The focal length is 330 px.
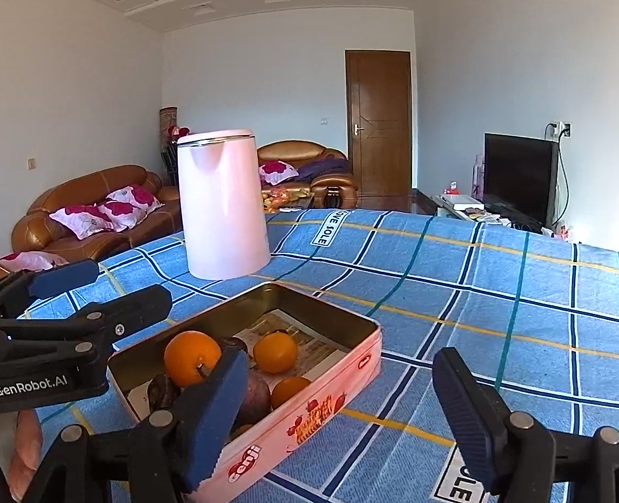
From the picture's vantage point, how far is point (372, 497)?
159 millimetres

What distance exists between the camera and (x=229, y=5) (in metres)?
3.292

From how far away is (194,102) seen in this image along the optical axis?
404.6 cm

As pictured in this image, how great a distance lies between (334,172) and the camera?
3.653 m

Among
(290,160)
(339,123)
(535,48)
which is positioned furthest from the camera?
(339,123)

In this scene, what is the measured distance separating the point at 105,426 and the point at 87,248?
1.933m

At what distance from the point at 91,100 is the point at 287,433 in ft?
12.291

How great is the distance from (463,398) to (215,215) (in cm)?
42.7

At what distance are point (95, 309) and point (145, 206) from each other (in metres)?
2.952

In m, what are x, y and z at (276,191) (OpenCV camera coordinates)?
(-0.323, -0.586, 3.211)

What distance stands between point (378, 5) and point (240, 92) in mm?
2189

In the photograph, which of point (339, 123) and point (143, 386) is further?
point (339, 123)

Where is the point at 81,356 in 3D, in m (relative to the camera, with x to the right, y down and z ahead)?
(-0.079, 0.034, 0.090)

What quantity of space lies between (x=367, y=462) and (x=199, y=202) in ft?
1.289

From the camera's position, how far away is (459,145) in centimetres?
278.1

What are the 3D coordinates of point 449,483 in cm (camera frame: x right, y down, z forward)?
(8.6, 14.8, 16.0)

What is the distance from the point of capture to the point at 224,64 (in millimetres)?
3868

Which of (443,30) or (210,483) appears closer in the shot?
(210,483)

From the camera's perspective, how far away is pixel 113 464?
6.2 cm

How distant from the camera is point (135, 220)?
238.7cm

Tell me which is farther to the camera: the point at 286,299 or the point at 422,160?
the point at 422,160

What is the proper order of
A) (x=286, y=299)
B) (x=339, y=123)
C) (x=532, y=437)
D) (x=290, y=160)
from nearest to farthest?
(x=532, y=437) → (x=286, y=299) → (x=290, y=160) → (x=339, y=123)

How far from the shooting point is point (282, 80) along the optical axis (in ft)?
12.950
